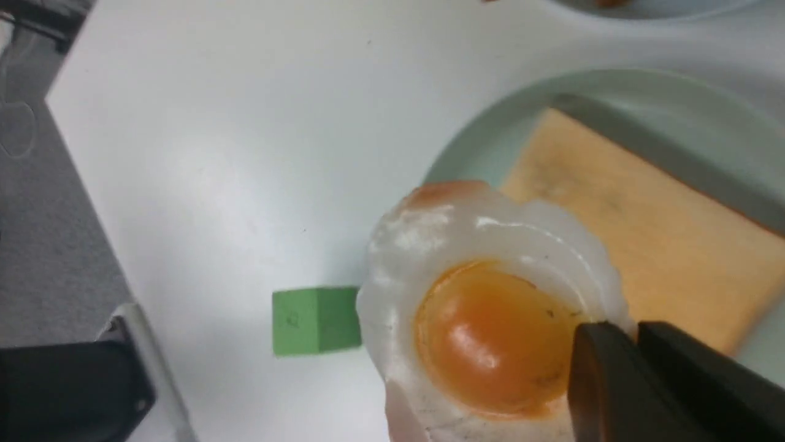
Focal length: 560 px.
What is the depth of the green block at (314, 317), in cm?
30.2
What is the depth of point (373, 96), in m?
0.33
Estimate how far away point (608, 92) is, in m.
0.25
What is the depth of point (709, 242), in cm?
20.9
